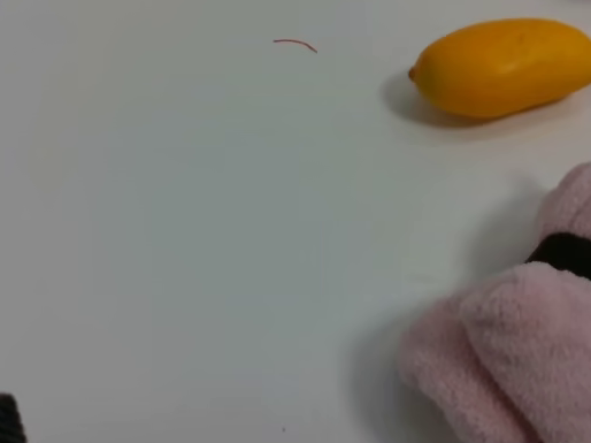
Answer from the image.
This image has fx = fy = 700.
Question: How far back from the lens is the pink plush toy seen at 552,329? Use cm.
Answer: 26.2 centimeters.

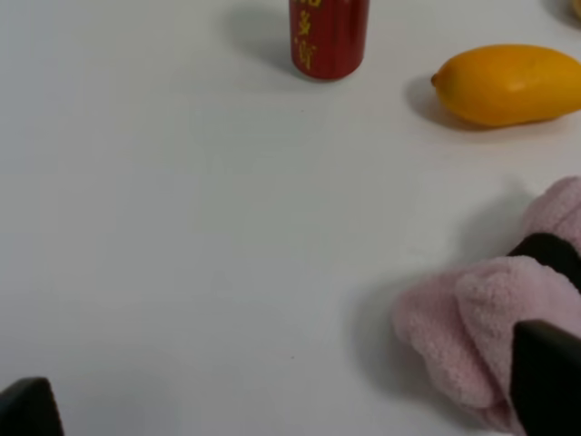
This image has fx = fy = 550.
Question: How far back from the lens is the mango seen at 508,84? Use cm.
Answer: 38.3 centimeters.

